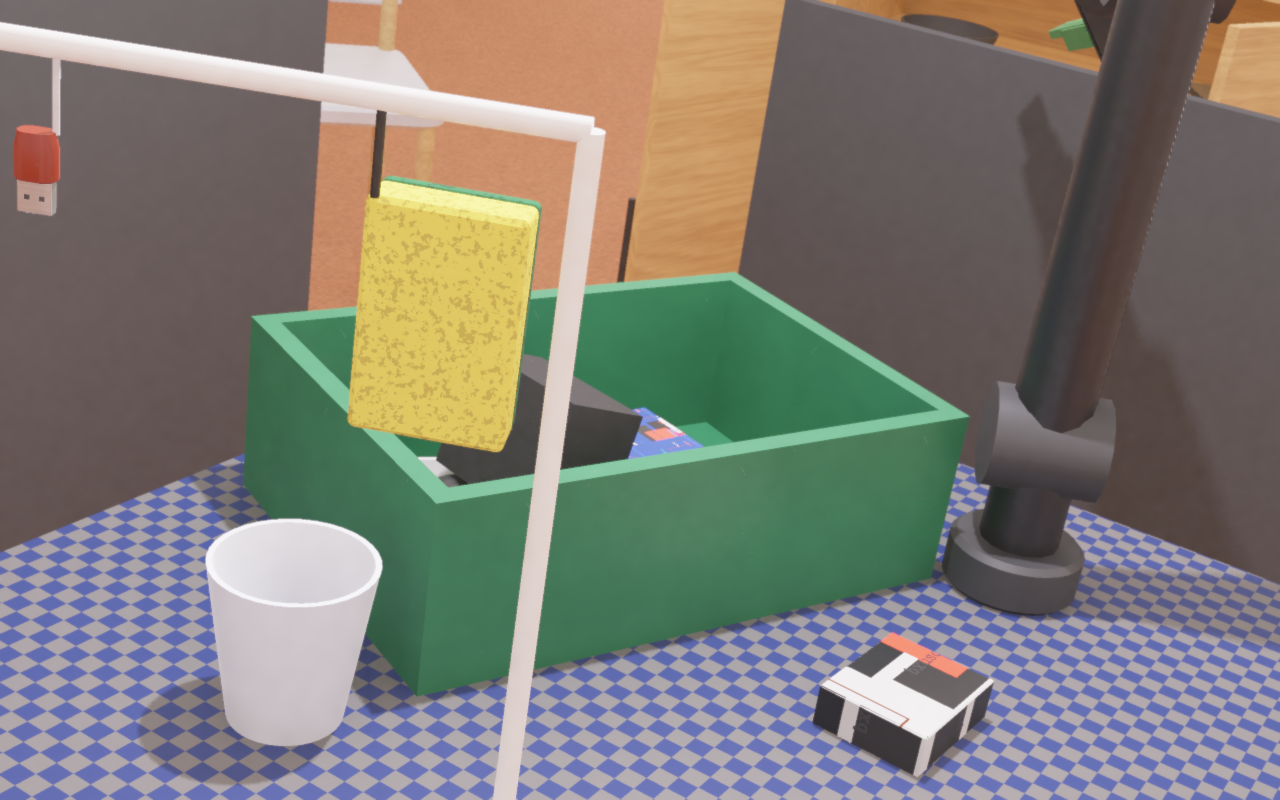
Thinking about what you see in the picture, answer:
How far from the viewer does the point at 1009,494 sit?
3.617 ft

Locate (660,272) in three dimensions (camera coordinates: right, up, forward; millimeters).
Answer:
(27, 169, 2267)

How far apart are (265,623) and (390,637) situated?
5.09 inches

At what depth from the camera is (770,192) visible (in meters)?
1.70

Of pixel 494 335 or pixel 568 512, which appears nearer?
pixel 494 335

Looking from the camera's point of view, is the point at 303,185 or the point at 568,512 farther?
the point at 303,185

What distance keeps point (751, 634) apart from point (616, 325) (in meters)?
0.28

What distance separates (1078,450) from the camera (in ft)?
3.52

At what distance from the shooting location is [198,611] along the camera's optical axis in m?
0.98

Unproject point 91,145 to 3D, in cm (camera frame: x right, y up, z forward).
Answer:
(-44.3, 20.5, 138.0)

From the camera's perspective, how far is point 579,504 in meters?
0.94

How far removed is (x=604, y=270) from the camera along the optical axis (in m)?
3.52

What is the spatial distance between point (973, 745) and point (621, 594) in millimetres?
217

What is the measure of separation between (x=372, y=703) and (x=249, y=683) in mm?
85

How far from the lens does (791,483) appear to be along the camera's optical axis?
1028mm

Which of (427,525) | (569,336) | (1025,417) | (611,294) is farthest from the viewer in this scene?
(611,294)

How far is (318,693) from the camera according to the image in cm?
86.7
